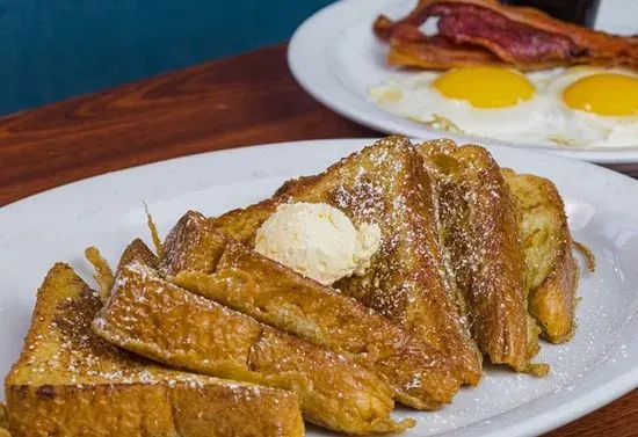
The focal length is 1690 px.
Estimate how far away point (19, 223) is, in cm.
65.7
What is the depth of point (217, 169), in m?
0.710
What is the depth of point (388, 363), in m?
0.545
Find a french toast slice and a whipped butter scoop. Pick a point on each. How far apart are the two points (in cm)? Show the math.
French toast slice: at (241, 350), depth ≈ 53.4 cm
Whipped butter scoop: at (318, 241), depth ≈ 57.8 cm
Offset across the image ≈ 4.2 cm
Depth offset = 57.8 - 53.4 = 4.4 cm
Straight-line distance = √(offset across the image² + depth offset²) = √(4.2² + 4.4²) = 6.1 cm
